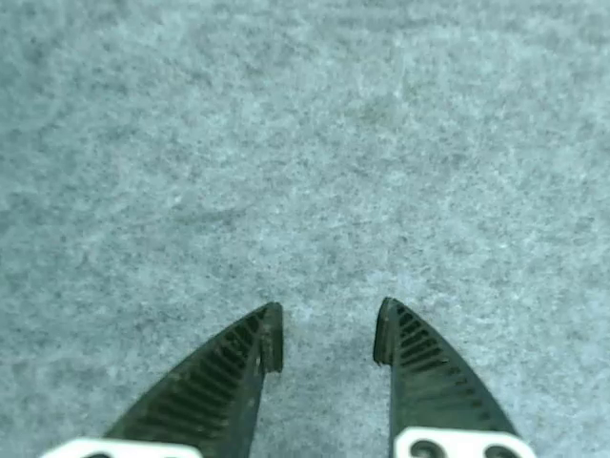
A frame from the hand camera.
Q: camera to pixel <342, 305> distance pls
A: around 135 mm
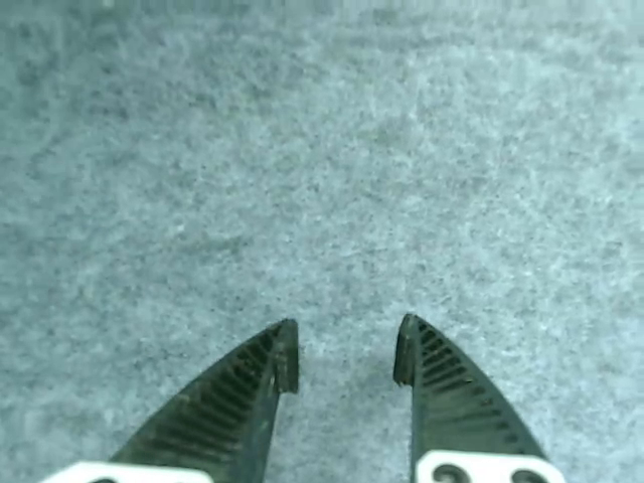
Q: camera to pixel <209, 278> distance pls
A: around 127 mm
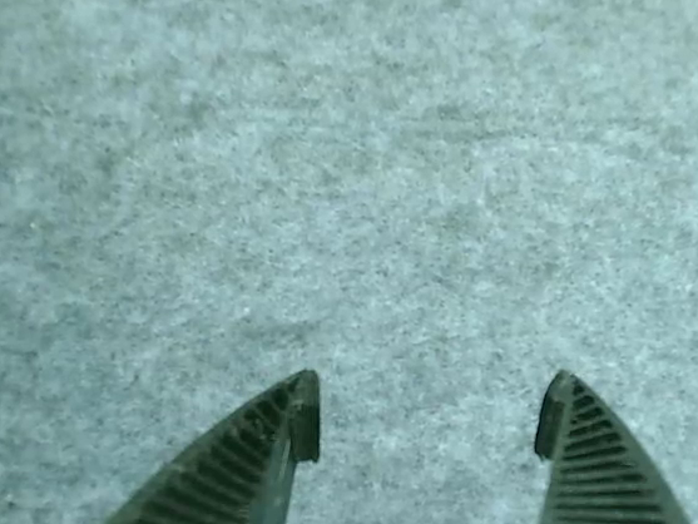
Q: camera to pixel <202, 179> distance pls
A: around 157 mm
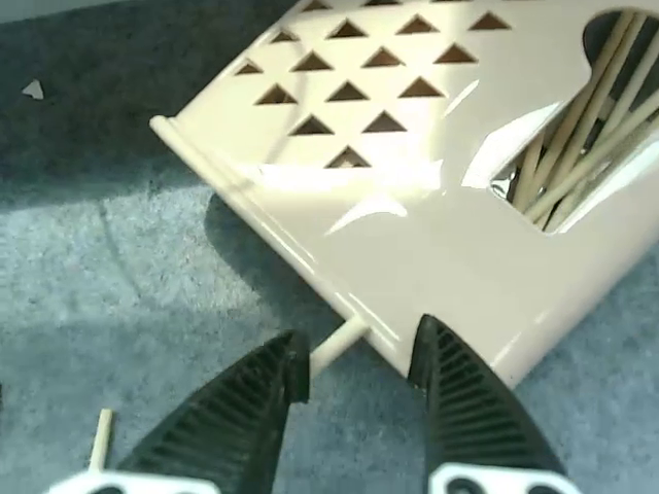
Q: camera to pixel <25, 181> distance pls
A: around 208 mm
